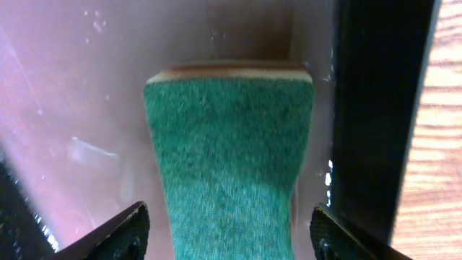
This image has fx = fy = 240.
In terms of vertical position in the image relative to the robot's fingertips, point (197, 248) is further down.
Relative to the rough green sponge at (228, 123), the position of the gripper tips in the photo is lower.
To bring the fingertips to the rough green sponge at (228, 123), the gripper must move 0.0 centimeters right, 4.1 centimeters up and 0.2 centimeters back.
